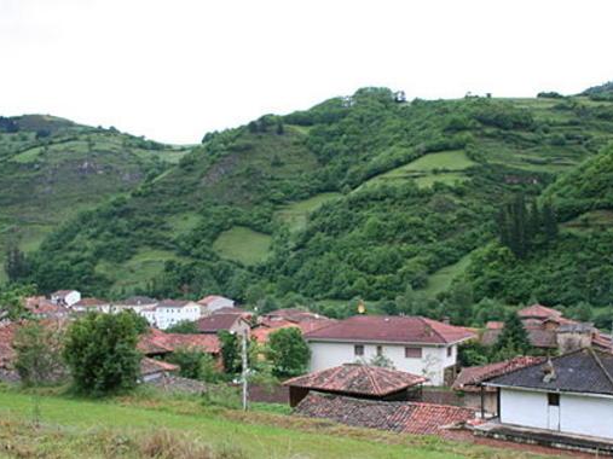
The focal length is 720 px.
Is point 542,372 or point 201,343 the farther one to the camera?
point 201,343

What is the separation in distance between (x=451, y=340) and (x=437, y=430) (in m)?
22.1

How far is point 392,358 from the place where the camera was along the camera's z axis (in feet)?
131

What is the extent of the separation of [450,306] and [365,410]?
41.8 meters

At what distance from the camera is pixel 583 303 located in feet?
187

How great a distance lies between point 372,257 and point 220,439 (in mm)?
65701

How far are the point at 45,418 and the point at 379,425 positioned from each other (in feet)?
27.9

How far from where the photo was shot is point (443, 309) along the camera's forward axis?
60709mm

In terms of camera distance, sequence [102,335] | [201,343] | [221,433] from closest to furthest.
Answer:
[221,433], [102,335], [201,343]

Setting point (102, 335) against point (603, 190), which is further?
point (603, 190)

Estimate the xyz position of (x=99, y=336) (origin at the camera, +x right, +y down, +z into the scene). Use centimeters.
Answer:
(-585, 303, 2053)

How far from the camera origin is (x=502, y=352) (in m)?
40.3

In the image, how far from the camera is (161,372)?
29446 mm

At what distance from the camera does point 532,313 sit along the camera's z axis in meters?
52.7

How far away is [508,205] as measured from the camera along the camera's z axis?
70.1 m

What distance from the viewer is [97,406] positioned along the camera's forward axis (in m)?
18.9

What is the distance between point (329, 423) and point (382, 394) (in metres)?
5.02

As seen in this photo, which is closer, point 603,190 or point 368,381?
point 368,381

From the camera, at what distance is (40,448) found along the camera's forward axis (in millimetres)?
11220

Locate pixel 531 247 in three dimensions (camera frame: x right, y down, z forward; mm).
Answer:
(21238, 1657, 67019)

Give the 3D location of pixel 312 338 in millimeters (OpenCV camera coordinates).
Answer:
(364, 6328, 41479)

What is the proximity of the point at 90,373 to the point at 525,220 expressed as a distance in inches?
2081

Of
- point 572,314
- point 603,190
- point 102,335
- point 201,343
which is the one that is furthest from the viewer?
point 603,190
